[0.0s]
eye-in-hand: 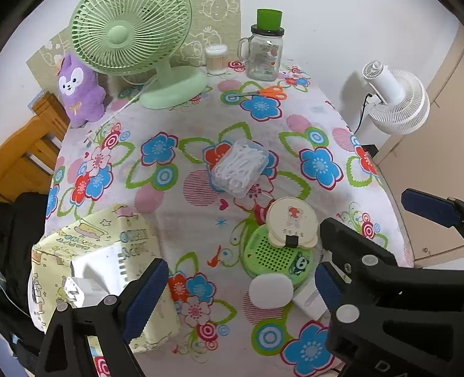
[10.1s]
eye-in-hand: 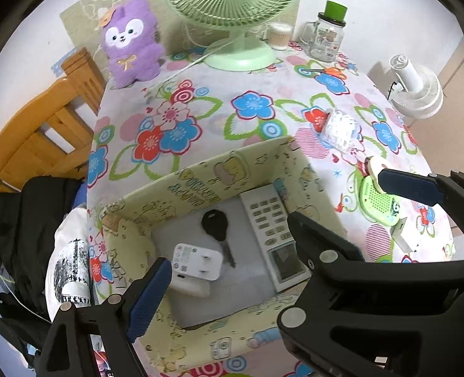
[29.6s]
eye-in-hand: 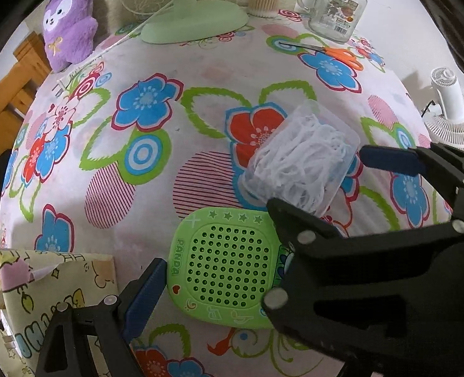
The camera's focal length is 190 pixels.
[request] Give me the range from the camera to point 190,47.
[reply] Roughly 7.6 inches from the viewpoint.
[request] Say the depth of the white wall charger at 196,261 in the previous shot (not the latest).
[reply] Approximately 6.5 inches.
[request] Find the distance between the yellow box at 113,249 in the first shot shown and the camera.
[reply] Estimated at 9.6 inches.
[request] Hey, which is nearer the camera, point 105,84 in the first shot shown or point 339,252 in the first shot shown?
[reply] Point 339,252 in the first shot shown, it seems.
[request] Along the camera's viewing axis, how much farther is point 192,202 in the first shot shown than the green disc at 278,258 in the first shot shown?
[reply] 1.9 inches behind.
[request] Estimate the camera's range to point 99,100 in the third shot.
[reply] Point 99,100 in the third shot sits about 6.6 inches away.
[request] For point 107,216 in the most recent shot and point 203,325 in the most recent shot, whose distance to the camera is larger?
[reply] point 107,216 in the most recent shot
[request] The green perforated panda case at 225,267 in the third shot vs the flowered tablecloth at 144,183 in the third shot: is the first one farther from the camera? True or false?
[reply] False
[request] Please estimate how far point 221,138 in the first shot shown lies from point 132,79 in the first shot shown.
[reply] That's roughly 14.5 inches.
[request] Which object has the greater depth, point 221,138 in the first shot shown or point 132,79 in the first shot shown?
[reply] Point 132,79 in the first shot shown, it's more distant.
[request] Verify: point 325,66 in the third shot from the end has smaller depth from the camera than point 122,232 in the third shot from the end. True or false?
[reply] False
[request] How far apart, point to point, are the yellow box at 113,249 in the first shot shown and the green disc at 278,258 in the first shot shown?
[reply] Around 9.6 inches.
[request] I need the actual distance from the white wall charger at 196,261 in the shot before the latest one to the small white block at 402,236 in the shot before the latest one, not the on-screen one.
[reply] Somewhere around 11.7 inches.
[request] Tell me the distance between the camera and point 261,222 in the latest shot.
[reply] Close to 4.5 inches.
